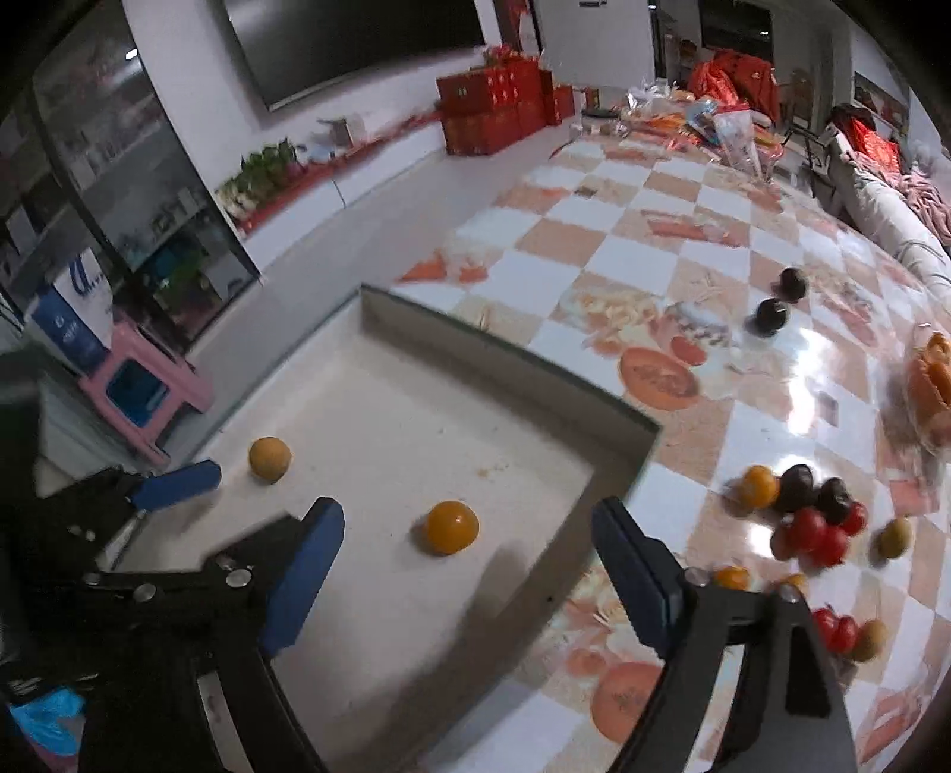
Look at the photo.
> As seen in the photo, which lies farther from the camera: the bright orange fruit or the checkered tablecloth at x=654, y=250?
checkered tablecloth
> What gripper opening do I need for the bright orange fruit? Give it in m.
0.024
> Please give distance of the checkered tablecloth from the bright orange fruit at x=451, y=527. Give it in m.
0.269
